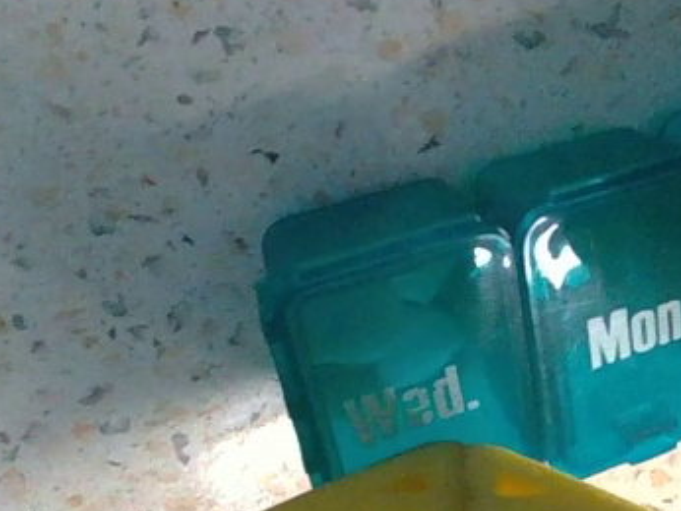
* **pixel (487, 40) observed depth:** 0.099 m.
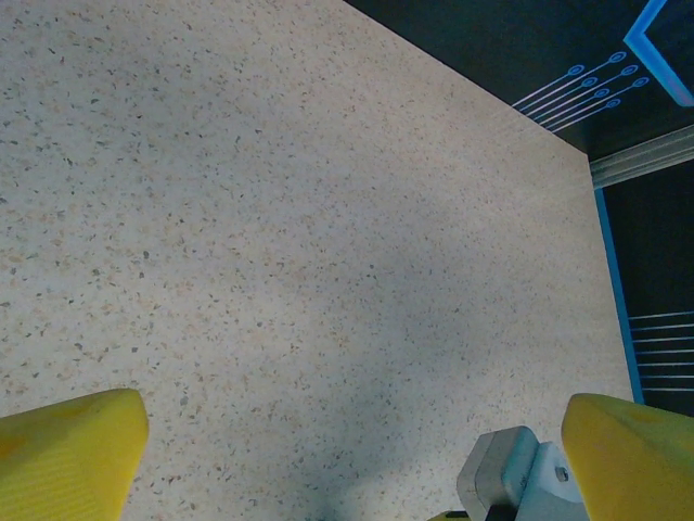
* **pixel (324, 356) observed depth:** 0.296 m.
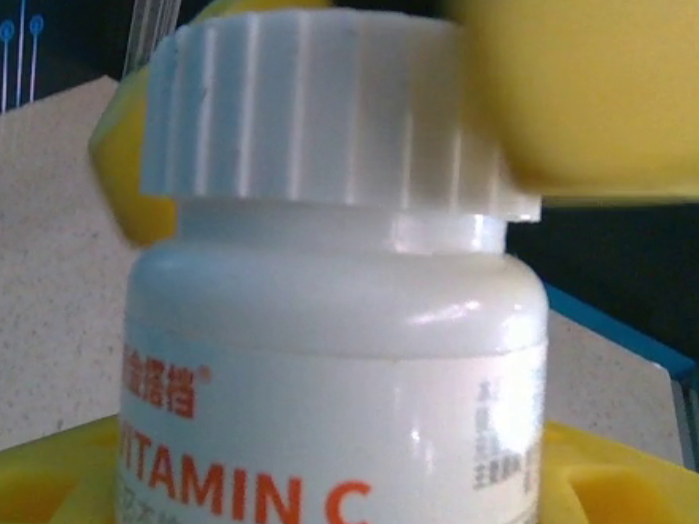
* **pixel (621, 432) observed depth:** 0.554 m.
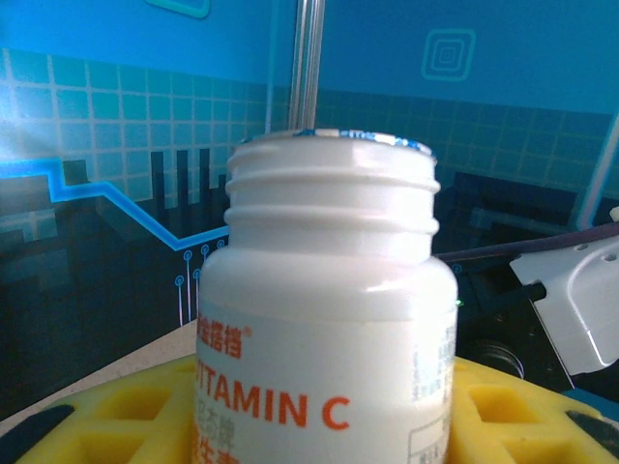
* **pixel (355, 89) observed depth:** 0.687 m.
